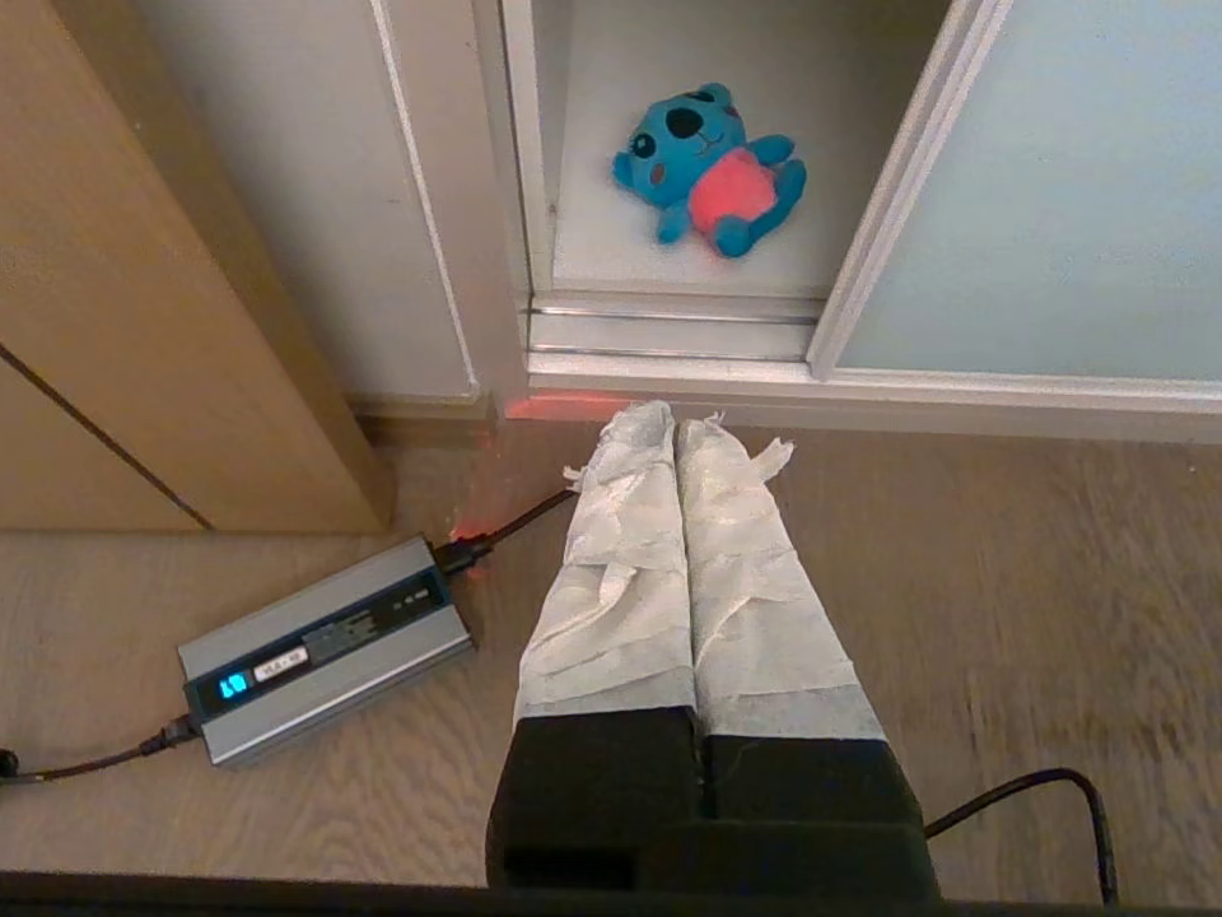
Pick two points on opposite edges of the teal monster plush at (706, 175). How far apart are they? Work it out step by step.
Real span ≈ 16.0 cm
Opposite edges: (641, 123), (771, 228)
Span in pixels = √((771 − 641)² + (228 − 123)²) = 167 px
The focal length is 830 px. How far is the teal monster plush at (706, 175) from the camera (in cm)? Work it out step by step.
Distance = focal length × real span ÷ span in pixels = 830 × 16.0 ÷ 167 = 79.5 cm
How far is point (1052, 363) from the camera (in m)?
0.741
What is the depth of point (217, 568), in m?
0.761
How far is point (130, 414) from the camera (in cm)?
55.2
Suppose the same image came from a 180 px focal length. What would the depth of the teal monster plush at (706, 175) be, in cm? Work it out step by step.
Distance = focal length × real span ÷ span in pixels = 180 × 16.0 ÷ 167 = 17.2 cm
